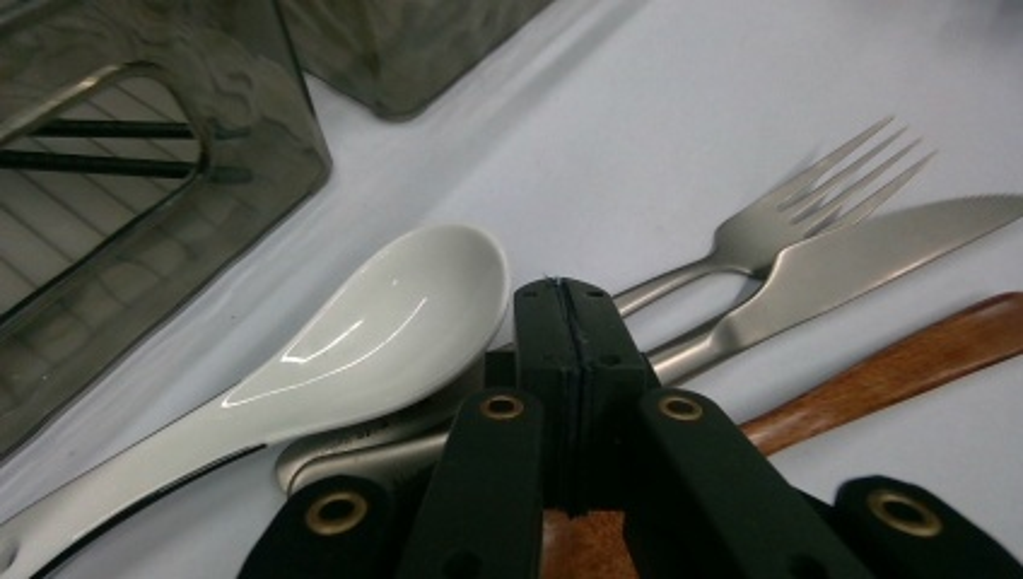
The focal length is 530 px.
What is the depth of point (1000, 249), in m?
0.16
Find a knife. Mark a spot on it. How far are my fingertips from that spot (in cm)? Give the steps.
Where the fingertips would meet: at (556, 324), depth ≈ 11.4 cm
Knife: at (836, 266), depth ≈ 14.7 cm
Forward = object depth - fingertip depth = 14.7 - 11.4 = 3.3 cm
Right of the fingertips ≈ 8.2 cm
Down from the fingertips ≈ -1.4 cm
Total distance = √(forward² + right² + down²) = √(3.3² + 8.2² + (-1.4)²) = 8.9 cm
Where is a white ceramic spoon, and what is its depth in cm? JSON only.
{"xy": [404, 329], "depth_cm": 13.0}
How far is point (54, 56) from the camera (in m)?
0.09
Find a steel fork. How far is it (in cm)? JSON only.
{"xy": [794, 213], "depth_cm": 16.2}
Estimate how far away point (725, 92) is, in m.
0.19
